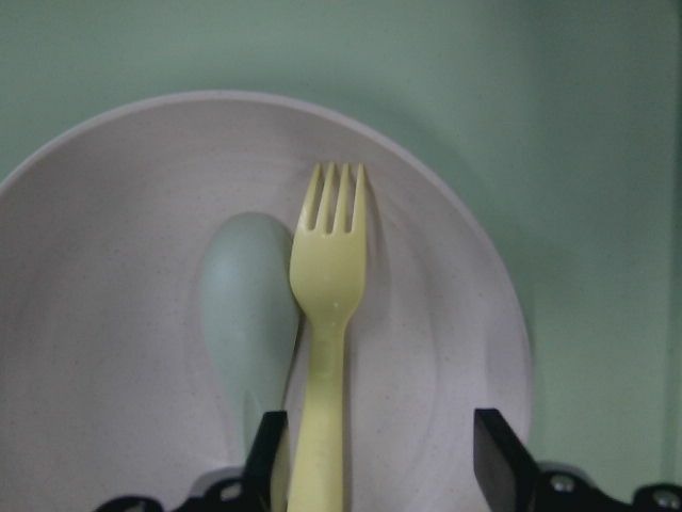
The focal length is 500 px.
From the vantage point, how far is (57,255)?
0.178 meters

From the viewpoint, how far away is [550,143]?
0.180 m

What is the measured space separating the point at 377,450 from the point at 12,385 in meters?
0.140

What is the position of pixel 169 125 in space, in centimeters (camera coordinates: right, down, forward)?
(-5.5, -4.2, 15.7)

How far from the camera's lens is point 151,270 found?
7.13 inches

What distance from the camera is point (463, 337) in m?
0.185

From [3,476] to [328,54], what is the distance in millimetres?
195

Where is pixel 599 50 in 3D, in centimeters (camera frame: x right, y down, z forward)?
(9.2, -7.4, 17.6)

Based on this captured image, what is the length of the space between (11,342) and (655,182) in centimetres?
24.5

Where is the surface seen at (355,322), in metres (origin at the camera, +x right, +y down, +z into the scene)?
(0.005, 0.024, 0.186)

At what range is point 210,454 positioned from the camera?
0.192 metres

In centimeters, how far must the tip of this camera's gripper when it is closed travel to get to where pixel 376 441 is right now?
3.5

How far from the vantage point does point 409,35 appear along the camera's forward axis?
174 millimetres

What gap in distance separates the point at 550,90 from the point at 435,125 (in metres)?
0.043

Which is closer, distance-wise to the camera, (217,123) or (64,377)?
(217,123)

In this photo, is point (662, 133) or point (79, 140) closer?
point (79, 140)

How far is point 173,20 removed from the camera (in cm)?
17.2

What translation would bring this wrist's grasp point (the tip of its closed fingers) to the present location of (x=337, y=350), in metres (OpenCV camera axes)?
(-0.014, -0.025, 0.013)

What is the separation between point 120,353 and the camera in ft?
0.607

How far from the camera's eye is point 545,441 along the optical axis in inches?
7.70

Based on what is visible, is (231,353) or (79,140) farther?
(231,353)

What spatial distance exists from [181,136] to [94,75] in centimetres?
4.3

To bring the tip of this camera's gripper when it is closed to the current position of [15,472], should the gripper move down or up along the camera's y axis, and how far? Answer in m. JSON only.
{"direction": "down", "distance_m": 0.023}

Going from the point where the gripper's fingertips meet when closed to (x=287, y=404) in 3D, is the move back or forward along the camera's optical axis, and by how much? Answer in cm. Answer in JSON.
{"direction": "forward", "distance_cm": 3.0}

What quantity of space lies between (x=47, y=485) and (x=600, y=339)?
22.0cm
